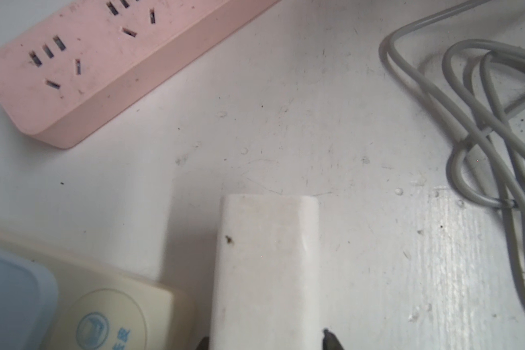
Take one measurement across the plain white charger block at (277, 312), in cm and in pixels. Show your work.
True size ≈ 2.9 cm
Endpoints: (212, 312), (319, 312)
Size in the image = 319 − 212 = 107 px
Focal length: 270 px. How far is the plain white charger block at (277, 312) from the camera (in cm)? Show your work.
Distance from the camera = focal length × true size ÷ size in the image = 270 × 2.9 ÷ 107 = 7.3 cm
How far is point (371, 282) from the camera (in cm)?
12.3
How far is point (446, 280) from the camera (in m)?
0.122
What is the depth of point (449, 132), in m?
0.141
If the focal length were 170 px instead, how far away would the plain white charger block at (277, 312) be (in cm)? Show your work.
Distance from the camera = focal length × true size ÷ size in the image = 170 × 2.9 ÷ 107 = 4.6 cm
